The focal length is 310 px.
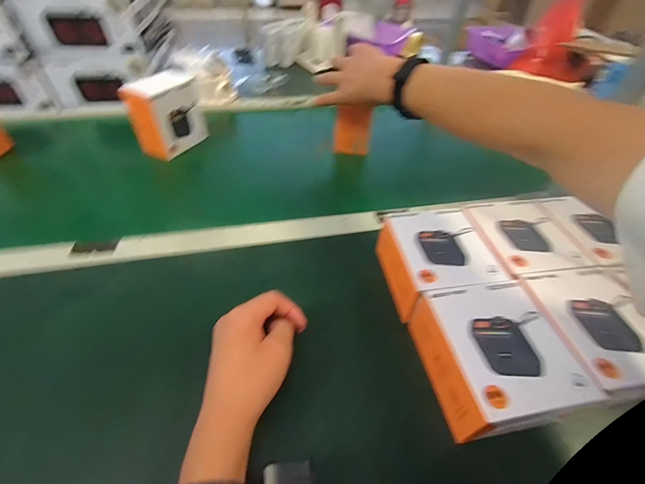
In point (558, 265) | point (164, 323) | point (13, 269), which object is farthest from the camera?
point (164, 323)

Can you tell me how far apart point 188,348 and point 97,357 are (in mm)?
115

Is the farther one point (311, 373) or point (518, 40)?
point (518, 40)

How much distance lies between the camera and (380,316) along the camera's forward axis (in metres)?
0.397

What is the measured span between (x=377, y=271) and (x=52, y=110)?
71.9 centimetres

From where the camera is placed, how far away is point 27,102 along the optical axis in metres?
0.611

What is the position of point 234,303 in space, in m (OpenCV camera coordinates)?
(-0.118, 0.082, 0.421)

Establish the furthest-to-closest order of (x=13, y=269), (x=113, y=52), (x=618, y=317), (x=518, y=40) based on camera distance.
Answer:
1. (x=518, y=40)
2. (x=113, y=52)
3. (x=13, y=269)
4. (x=618, y=317)

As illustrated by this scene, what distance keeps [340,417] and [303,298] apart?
5.31 inches

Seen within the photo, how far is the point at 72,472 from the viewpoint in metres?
0.248

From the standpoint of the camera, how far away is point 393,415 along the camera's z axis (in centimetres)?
34.9

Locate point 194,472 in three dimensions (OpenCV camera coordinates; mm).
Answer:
(-81, 146, 198)

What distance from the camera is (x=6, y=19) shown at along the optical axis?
1.739 feet

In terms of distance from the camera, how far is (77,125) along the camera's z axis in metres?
0.650

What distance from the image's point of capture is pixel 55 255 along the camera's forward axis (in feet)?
1.254

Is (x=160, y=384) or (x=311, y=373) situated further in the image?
(x=160, y=384)

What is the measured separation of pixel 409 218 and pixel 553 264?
15.1 centimetres

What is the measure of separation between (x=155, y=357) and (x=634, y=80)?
1.040 meters

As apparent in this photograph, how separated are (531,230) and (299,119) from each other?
0.595 meters

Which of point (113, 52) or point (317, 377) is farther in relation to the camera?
point (113, 52)

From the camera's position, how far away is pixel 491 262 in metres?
0.322

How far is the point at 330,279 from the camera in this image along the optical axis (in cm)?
39.9

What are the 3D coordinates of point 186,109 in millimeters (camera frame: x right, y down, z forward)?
(-241, -236, 557)
